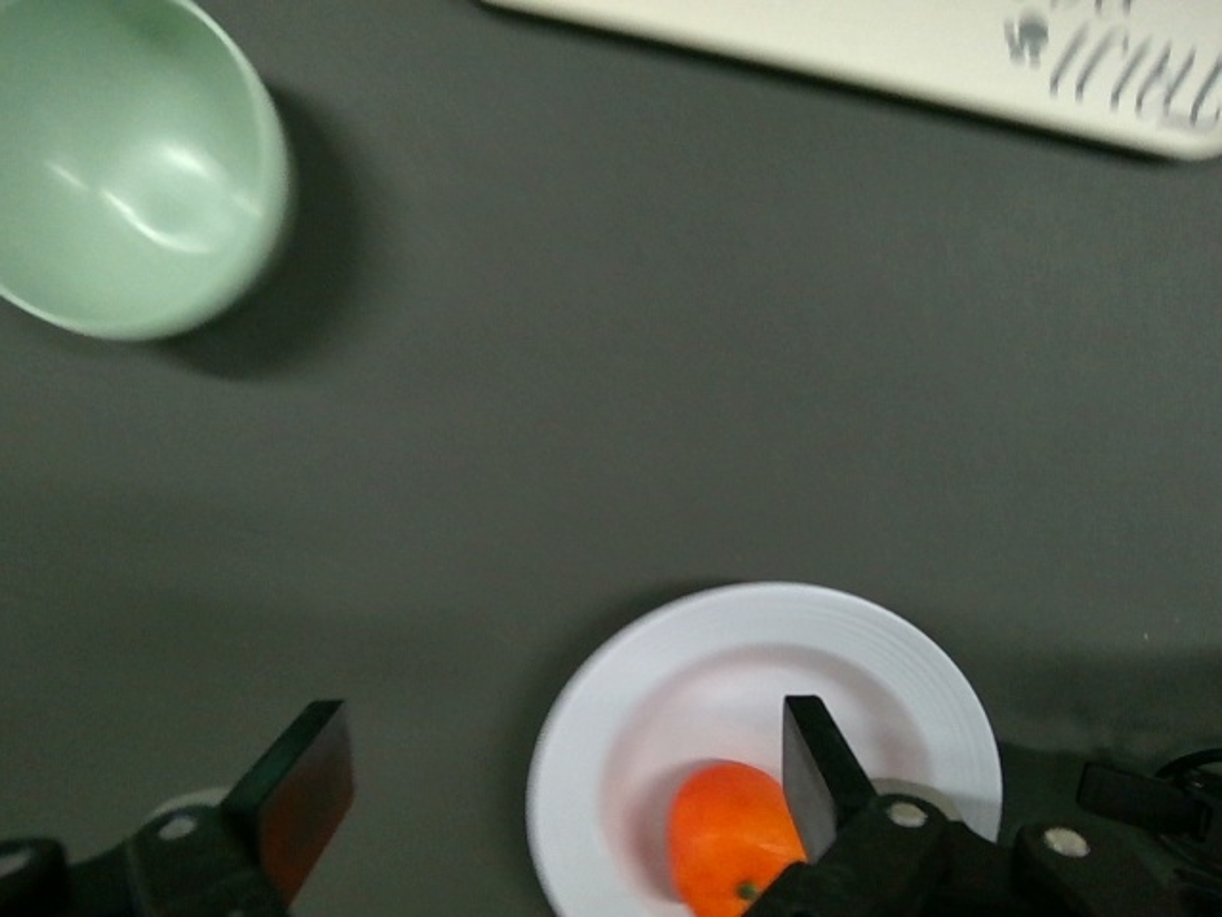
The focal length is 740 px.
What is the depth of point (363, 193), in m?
0.331
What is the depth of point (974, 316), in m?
0.346
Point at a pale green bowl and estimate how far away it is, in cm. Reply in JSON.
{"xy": [146, 180], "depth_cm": 32.4}
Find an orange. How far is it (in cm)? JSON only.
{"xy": [732, 835], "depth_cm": 31.0}
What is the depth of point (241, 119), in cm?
30.6
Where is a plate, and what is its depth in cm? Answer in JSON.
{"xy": [684, 688], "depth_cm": 35.3}
